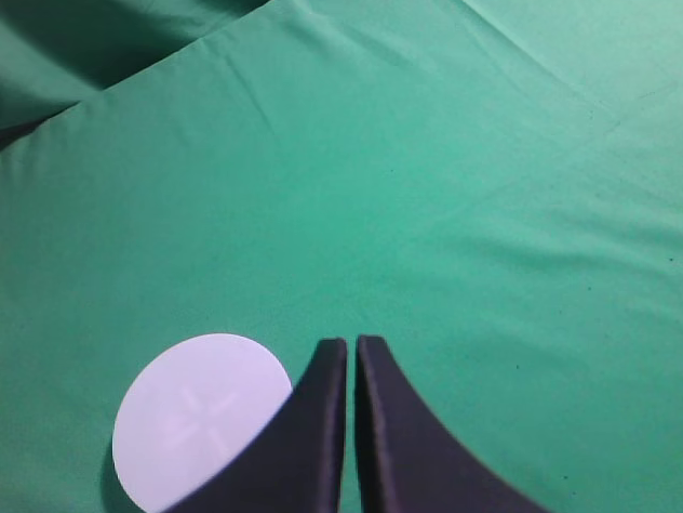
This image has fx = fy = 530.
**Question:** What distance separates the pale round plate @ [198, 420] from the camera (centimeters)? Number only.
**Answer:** 35.3

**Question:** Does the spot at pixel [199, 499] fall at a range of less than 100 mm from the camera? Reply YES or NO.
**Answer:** YES

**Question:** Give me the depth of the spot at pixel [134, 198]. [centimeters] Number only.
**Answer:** 48.9

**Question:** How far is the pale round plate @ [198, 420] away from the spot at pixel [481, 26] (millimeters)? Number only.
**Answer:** 413

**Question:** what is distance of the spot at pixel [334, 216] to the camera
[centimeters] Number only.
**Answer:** 42.0

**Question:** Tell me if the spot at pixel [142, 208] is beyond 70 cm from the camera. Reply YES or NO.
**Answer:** NO

